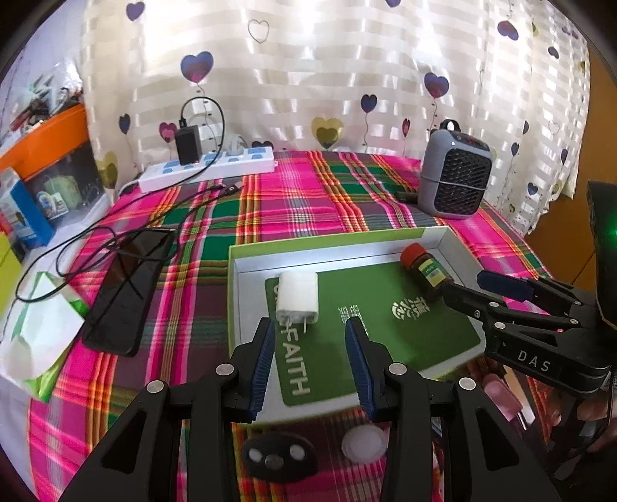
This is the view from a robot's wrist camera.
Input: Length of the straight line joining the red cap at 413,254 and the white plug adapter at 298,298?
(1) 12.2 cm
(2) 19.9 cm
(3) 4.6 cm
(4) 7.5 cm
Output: (1) 12.2 cm
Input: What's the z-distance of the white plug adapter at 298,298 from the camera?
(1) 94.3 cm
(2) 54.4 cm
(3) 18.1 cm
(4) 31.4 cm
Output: (3) 18.1 cm
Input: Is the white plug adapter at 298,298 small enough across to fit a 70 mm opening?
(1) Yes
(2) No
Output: (1) Yes
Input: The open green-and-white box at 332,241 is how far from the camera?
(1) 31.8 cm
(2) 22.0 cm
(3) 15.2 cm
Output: (2) 22.0 cm
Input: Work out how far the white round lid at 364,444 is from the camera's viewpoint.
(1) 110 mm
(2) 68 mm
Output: (1) 110 mm
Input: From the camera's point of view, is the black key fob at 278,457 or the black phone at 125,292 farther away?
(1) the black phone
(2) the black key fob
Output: (1) the black phone
